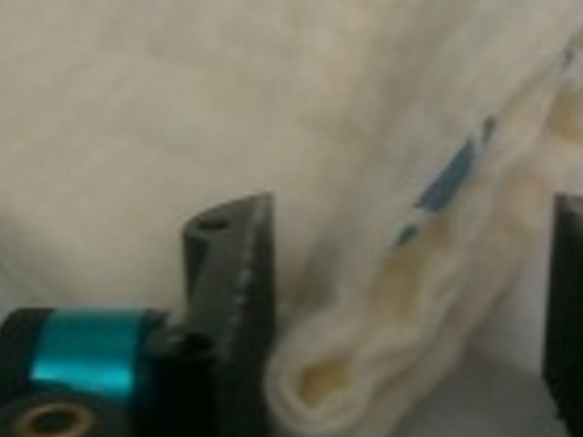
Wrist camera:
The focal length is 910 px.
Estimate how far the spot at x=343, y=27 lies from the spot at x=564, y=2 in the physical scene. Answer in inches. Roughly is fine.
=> 1
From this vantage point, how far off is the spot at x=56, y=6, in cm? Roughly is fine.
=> 13
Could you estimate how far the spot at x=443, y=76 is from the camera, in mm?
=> 101
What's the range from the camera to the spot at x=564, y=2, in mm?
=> 104
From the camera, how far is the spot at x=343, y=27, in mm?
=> 118
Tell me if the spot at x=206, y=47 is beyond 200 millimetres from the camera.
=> Nope
